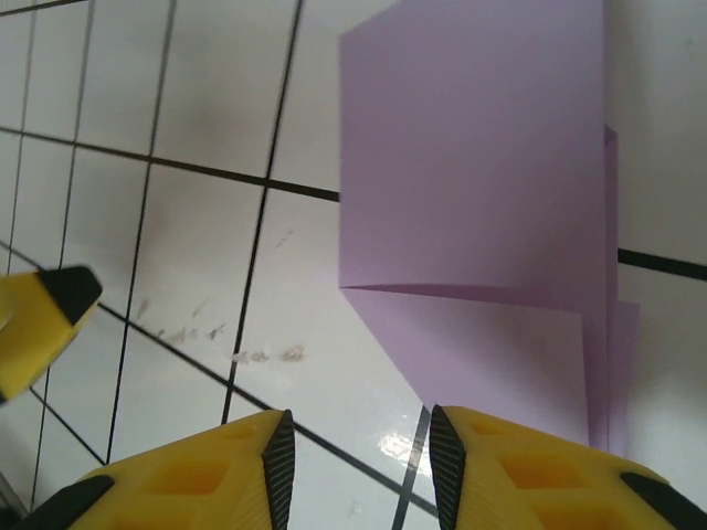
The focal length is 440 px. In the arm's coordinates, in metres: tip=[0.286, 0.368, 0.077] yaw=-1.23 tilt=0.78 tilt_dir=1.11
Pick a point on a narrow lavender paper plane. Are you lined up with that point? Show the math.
Narrow lavender paper plane: at (479, 192)
Where the gripper would land, going straight down: (472, 381)
Offset right in the picture ~ 0.006 m
Offset up in the picture ~ 0.063 m
Picture right, in the arm's axes = (cos(yaw), sin(yaw)) = (cos(-1.23), sin(-1.23)) = (0.334, -0.942)
Picture up, in the arm's axes = (-sin(yaw), cos(yaw)) = (0.942, 0.334)
Move = offset right * picture right + offset up * picture up = 0.006 * (0.334, -0.942) + 0.063 * (0.942, 0.334) = (0.061, 0.015) m
Target = tip + move = (0.286, 0.368) + (0.061, 0.015) = (0.347, 0.383) m
Distance to move = sqrt(0.061**2 + 0.015**2) = 0.063 m
Lined up (within 0.02 m)? 0.063 >= 0.02, so no
